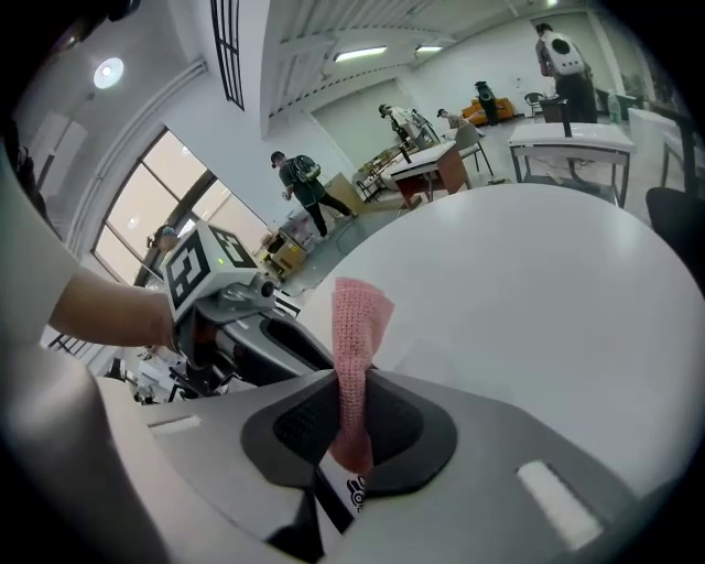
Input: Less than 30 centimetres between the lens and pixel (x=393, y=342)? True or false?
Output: True
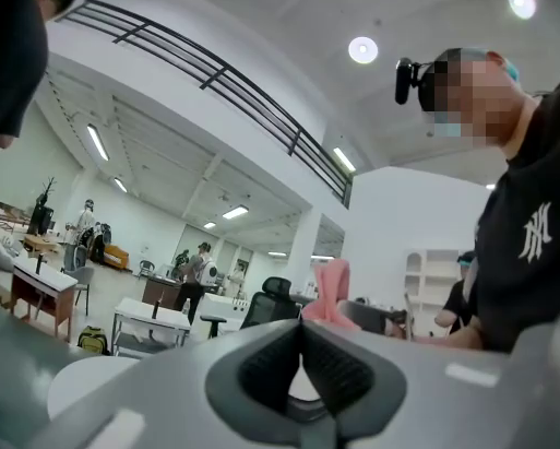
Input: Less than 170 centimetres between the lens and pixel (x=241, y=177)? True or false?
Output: False
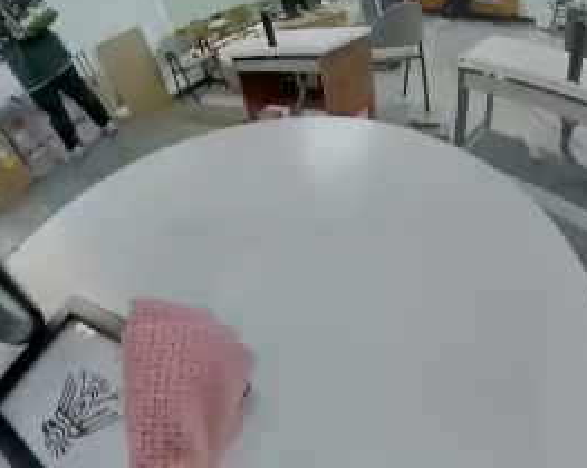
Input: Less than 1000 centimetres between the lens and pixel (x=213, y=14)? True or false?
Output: True
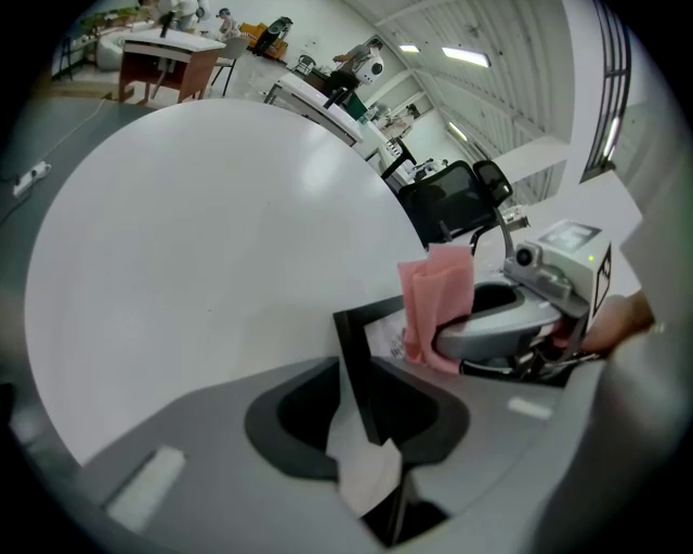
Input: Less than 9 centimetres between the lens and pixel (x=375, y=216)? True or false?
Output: False
